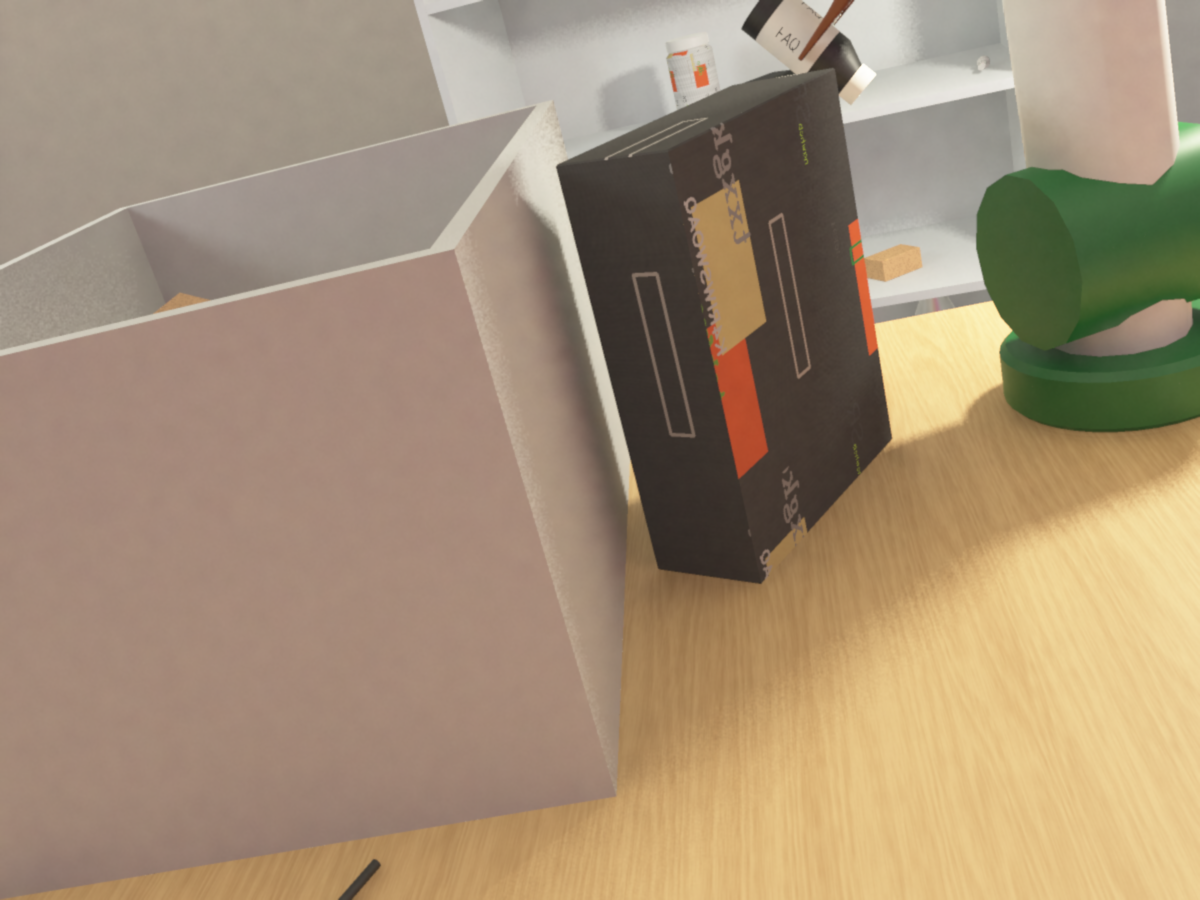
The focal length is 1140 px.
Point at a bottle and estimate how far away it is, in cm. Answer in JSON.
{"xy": [793, 34], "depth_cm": 89.2}
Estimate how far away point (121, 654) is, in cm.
42.5
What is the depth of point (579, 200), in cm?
51.6
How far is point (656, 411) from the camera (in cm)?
54.6
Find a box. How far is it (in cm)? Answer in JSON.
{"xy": [733, 318], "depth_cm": 52.4}
